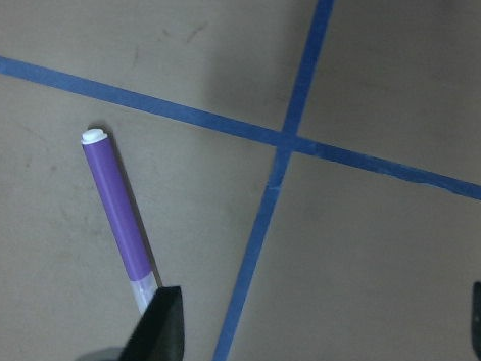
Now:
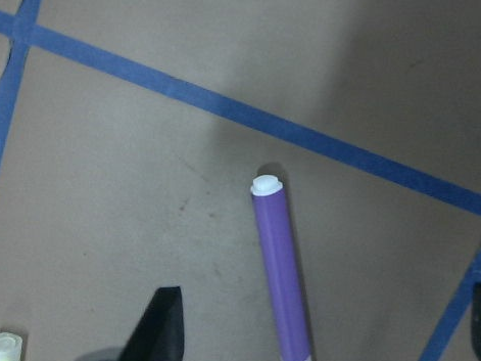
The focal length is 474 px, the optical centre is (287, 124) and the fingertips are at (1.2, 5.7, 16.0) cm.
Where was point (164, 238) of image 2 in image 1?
[16, 192]
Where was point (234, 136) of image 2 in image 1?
[63, 101]
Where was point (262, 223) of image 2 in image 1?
[94, 166]
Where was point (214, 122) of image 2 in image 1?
[44, 91]
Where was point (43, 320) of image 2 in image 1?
out of view
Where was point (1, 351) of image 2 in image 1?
out of view
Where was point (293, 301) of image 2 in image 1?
[128, 227]
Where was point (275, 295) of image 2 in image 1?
[113, 223]
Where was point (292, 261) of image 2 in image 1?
[123, 195]
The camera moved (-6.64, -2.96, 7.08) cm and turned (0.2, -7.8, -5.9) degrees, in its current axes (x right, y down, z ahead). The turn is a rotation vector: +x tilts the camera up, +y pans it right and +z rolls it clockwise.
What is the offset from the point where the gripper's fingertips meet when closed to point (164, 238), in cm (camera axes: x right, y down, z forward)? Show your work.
Match in image 1: (16, 192)
Lens distortion: small
With the camera's turn undone = (16, 192) rotated by (-0.2, 7.8, 5.9) degrees = (91, 166)
Parallax in x = 91 - 164 = -73 px
Pixels from centre = 91 - 287 = -196 px
Depth = (focal length * move right - pixels from centre * move ahead) / parallax = (474 * (-6.64) - (-196) * 7.08) / (-73) = (-3147.36 - (-1387.68)) / (-73) = -1759.68 / (-73) = 24.1 cm
Right of the camera = (x - centre x) * depth / focal length = (164 - 287) * 24.1 / 474 = -6.3 cm
Down from the camera = (y - centre y) * depth / focal length = (238 - 124) * 24.1 / 474 = 5.8 cm
From the fingertips = (right, down, depth) - fingertips = (-6.3, 5.8, 24.1) - (1.2, 5.7, 16.0) = (-7.5, 0.1, 8.1) cm
Would closing now pinch that exact spot? no
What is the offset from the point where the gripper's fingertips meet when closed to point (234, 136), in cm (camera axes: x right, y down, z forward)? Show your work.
Match in image 1: (63, 101)
Lens distortion: small
With the camera's turn undone = (63, 101) rotated by (-0.2, 7.8, 5.9) degrees = (141, 85)
Parallax in x = 141 - 234 = -93 px
Pixels from centre = 141 - 287 = -146 px
Depth = (focal length * move right - pixels from centre * move ahead) / parallax = (474 * (-6.64) - (-146) * 7.08) / (-93) = (-3147.36 - (-1033.68)) / (-93) = -2113.68 / (-93) = 22.7 cm
Right of the camera = (x - centre x) * depth / focal length = (234 - 287) * 22.7 / 474 = -2.5 cm
Down from the camera = (y - centre y) * depth / focal length = (136 - 124) * 22.7 / 474 = 0.6 cm
From the fingertips = (right, down, depth) - fingertips = (-2.5, 0.6, 22.7) - (1.2, 5.7, 16.0) = (-3.7, -5.1, 6.7) cm
Would closing now pinch that exact spot? no
